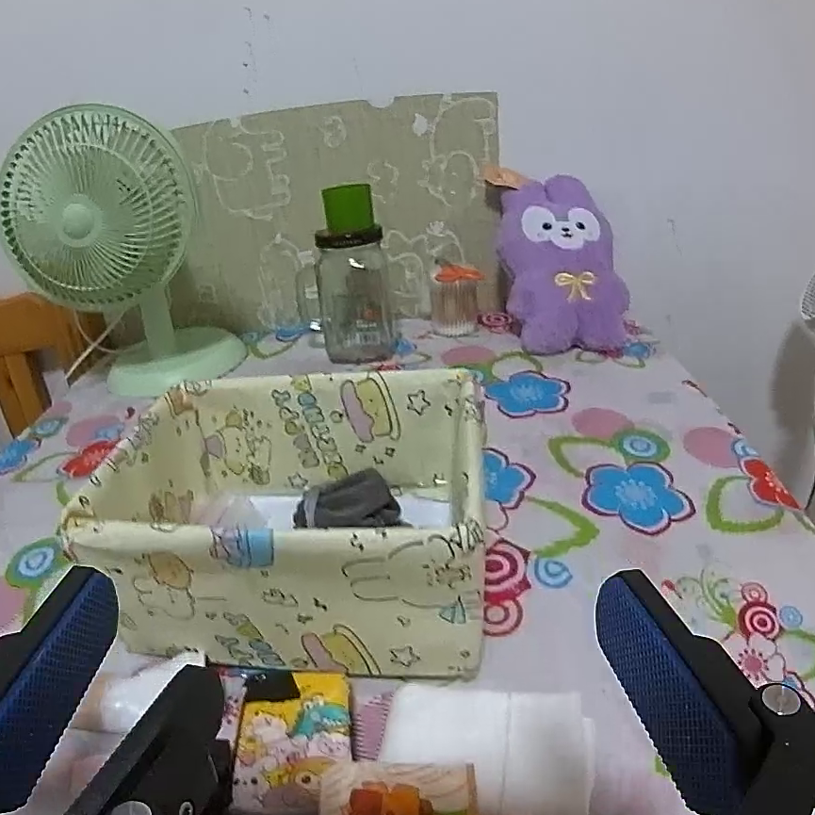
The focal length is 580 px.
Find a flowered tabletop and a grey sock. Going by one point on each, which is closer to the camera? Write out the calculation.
Flowered tabletop: pixel (643, 442), depth ≈ 41.8 cm
Grey sock: pixel (350, 501), depth ≈ 32.9 cm
Depths: 32.9 < 41.8
Closer to the camera: grey sock
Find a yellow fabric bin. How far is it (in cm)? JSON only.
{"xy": [303, 593], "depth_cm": 23.7}
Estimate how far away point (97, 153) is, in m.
0.456
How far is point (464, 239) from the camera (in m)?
0.692
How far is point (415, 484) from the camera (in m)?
0.371
